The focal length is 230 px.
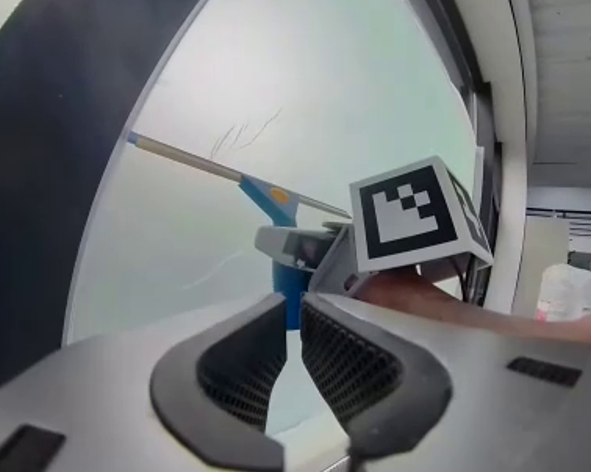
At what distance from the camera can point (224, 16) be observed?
8.09 inches

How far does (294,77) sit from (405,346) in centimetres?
34.8

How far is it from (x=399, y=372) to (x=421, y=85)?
814mm

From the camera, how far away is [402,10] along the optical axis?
1.562 ft

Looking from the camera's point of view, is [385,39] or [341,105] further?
[385,39]

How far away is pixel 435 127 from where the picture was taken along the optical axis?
68.9 cm

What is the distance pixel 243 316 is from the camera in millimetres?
89

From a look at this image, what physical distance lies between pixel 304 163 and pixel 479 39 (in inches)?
64.18

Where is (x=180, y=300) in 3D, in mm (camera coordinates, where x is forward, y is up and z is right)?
(261, -79, -130)

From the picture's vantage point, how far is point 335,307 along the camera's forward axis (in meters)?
0.098

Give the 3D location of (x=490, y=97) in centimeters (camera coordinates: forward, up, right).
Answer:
(122.0, 91.0, 142.7)

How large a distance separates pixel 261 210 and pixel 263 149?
0.262 ft

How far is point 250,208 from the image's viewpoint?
0.965ft

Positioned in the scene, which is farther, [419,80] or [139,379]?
[419,80]

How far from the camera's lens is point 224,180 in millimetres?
264

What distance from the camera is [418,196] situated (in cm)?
13.7

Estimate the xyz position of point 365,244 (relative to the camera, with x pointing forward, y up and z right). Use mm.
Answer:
(148, -6, 44)

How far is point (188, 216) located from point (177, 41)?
0.195 meters

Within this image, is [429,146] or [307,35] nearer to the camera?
[307,35]

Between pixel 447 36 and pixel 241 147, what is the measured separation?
1555 mm

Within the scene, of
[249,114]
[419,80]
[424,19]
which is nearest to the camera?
[249,114]

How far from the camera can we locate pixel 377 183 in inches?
6.14

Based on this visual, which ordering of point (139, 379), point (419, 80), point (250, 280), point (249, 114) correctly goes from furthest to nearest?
point (419, 80)
point (250, 280)
point (249, 114)
point (139, 379)
